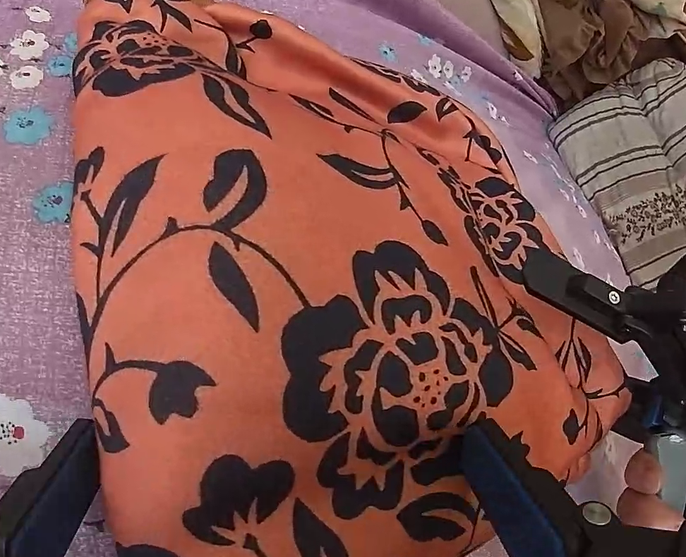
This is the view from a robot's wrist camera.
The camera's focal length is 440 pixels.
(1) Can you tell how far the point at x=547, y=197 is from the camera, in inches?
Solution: 16.8 inches
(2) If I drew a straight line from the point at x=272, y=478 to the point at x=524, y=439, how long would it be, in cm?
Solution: 8.9 centimetres
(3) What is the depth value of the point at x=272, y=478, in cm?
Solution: 8.4 centimetres
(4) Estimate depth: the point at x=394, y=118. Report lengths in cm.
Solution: 22.6 centimetres
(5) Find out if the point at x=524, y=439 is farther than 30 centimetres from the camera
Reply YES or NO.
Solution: NO
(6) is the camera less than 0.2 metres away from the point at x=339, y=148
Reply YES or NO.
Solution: YES
